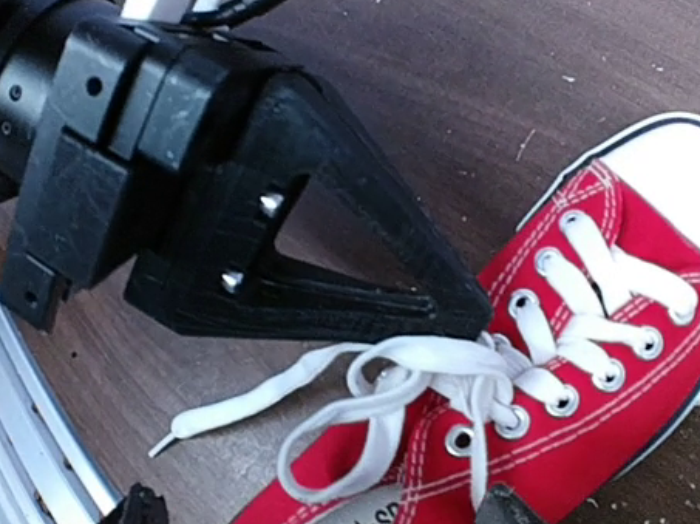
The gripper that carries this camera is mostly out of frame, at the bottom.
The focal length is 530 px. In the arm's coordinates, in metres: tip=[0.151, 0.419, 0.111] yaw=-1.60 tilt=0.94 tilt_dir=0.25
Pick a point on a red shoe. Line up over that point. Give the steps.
Red shoe: pixel (623, 283)
Going straight down, the gripper lands at: (413, 497)
Gap right in the picture ≈ 0.078 m
Gap up in the picture ≈ 0.056 m
Picture right, in the arm's axes = (cos(yaw), sin(yaw)) = (cos(-1.60), sin(-1.60)) = (-0.029, -1.000)
Picture up, in the arm's axes = (-sin(yaw), cos(yaw)) = (1.000, -0.029)
Move = gap right · picture right + gap up · picture up = 0.078 · (-0.029, -1.000) + 0.056 · (1.000, -0.029) = (0.054, -0.080) m
Goal = tip + move = (0.151, 0.419) + (0.054, -0.080) = (0.205, 0.339) m
Length of the move = √(0.054² + (-0.080)²) = 0.097 m
Lined up already (within 0.02 m)? 0.097 ≥ 0.02, so no
